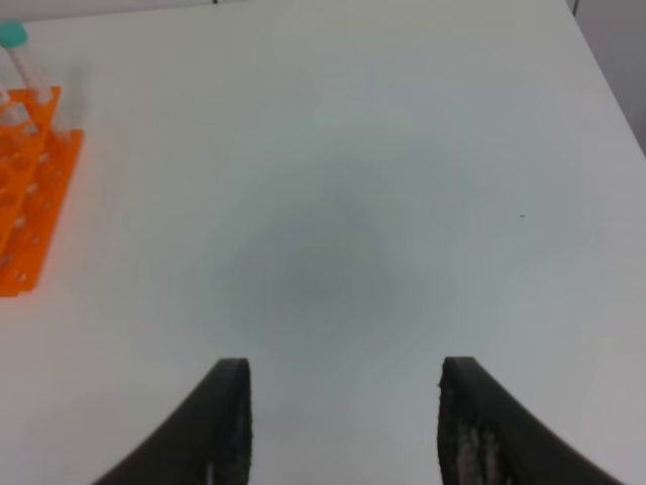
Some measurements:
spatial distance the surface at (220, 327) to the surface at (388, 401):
121 millimeters
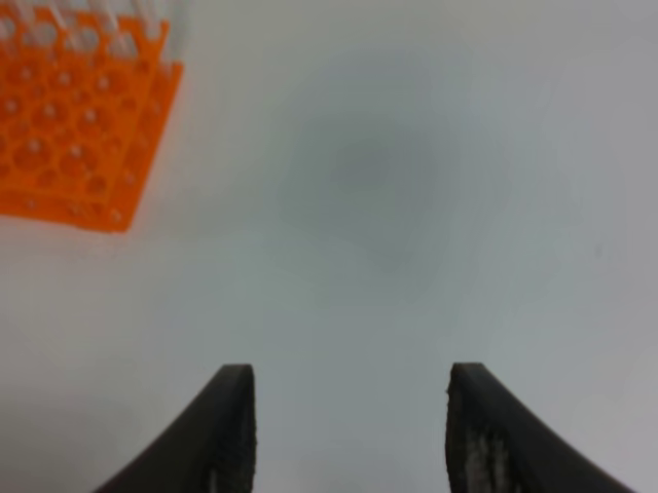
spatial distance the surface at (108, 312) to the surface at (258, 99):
214 millimeters
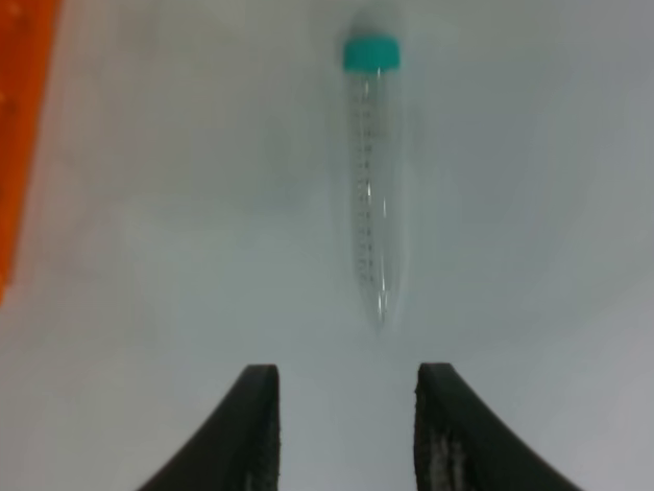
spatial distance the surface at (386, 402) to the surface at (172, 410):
92 millimeters
